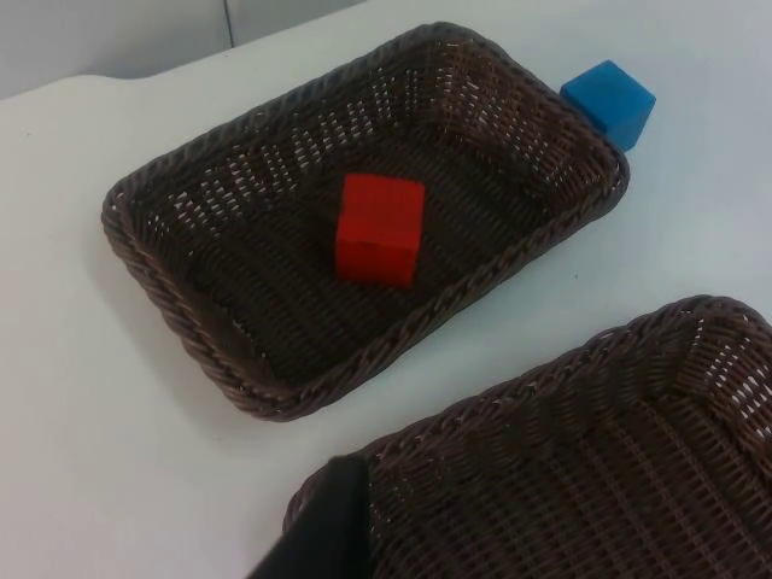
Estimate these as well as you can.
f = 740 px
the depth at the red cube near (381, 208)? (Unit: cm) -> 44.4 cm.
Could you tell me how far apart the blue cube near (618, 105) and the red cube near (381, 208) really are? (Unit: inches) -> 8.0 in.
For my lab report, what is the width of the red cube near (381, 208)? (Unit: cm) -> 4.9 cm.
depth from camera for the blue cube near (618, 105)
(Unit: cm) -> 52.6 cm.
